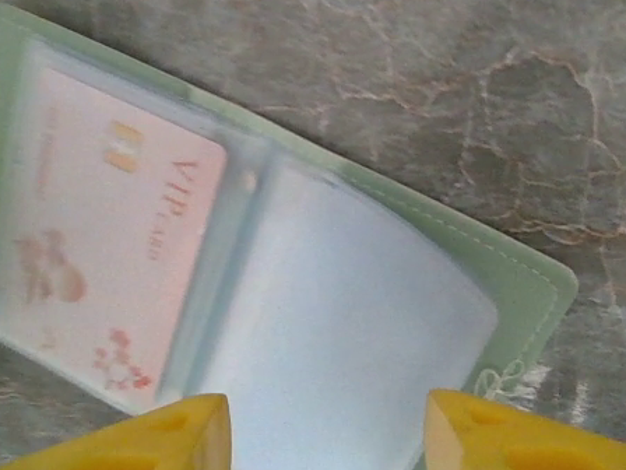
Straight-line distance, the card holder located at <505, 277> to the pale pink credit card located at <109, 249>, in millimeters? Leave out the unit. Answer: 104
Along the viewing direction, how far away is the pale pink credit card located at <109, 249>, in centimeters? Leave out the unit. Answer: 15.2
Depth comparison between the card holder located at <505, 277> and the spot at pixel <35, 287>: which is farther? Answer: spot at pixel <35, 287>
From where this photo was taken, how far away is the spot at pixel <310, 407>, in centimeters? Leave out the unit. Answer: 14.8
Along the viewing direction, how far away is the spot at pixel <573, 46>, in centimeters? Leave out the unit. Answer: 10.8
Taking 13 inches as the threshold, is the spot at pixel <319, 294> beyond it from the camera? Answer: No.
